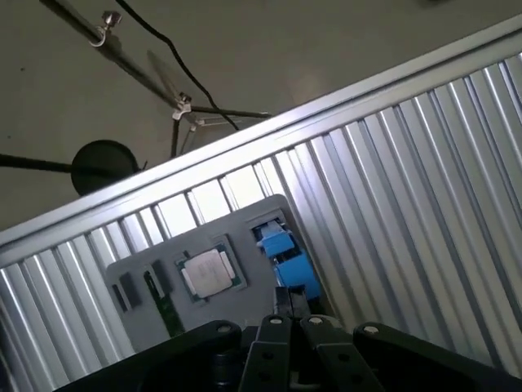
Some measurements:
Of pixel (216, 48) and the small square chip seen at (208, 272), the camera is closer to the small square chip seen at (208, 272).
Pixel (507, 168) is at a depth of 34.4 centimeters.
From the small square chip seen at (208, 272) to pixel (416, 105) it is 28.6 centimeters.
